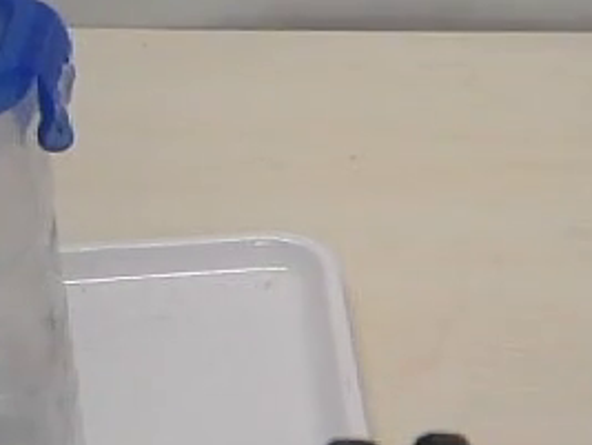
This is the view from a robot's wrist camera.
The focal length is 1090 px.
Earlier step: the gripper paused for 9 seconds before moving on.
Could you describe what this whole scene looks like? A shallow white tray with rounded corners rests on a pale, wood-like surface. At the left edge stands a tall, clear container with a blue top, and two small dark tips poke in at the bottom.
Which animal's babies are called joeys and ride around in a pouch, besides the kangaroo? Koala babies are also called joeys and ride in their mother's pouch.
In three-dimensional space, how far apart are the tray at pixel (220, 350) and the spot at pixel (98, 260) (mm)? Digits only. 79
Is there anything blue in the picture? Yes, there is.
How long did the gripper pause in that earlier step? 9 seconds
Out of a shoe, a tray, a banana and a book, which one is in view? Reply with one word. Tray
